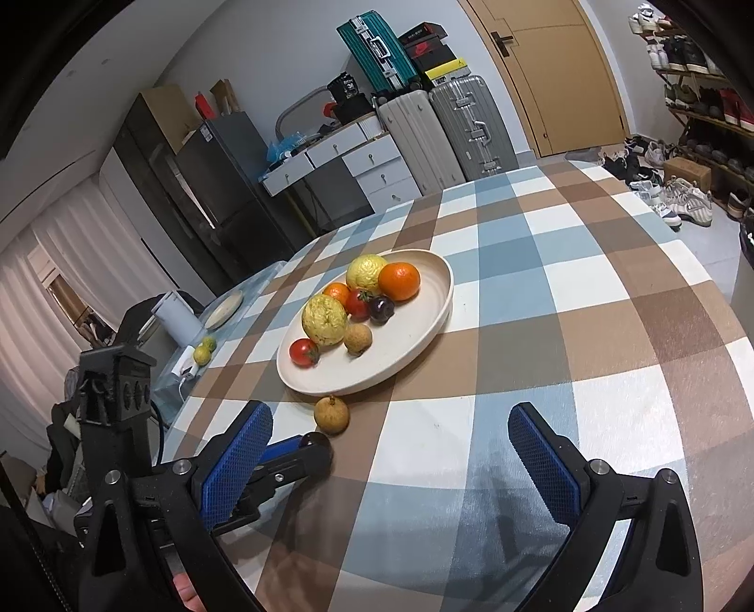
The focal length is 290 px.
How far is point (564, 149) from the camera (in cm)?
185.9
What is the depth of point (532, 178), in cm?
41.4
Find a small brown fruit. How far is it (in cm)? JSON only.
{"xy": [331, 411], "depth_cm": 21.1}
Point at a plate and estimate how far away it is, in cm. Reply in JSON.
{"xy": [231, 302], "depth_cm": 103.4}
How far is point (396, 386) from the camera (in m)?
0.232
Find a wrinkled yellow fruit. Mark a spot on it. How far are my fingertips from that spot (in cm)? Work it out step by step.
Where the fingertips would meet: at (392, 405), depth ~ 12.9 cm
Wrinkled yellow fruit: at (323, 317), depth ~ 28.2 cm
Forward = object depth - fingertip depth = 28.2 - 12.9 = 15.3 cm
Right of the fingertips ~ -6.8 cm
Down from the fingertips ~ -4.5 cm
Distance = sqrt(forward**2 + right**2 + down**2) = sqrt(15.3**2 + (-6.8)**2 + (-4.5)**2) = 17.3 cm
